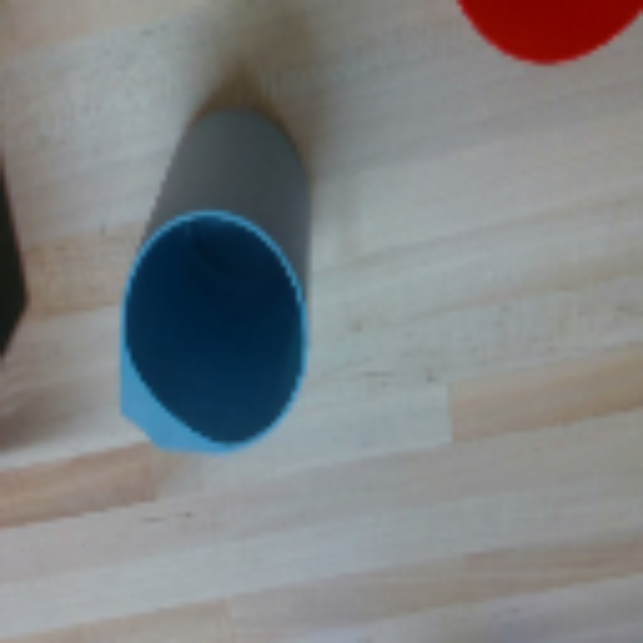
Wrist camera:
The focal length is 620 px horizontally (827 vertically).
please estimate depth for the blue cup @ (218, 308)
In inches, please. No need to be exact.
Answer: Approximately 13 inches
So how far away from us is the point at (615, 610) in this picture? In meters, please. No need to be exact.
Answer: Approximately 0.45 meters
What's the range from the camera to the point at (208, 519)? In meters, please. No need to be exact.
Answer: Approximately 0.41 meters
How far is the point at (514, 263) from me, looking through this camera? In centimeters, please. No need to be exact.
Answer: Approximately 35 centimeters
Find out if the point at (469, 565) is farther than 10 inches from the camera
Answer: Yes
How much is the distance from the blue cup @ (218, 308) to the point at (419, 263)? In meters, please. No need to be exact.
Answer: Approximately 0.11 meters
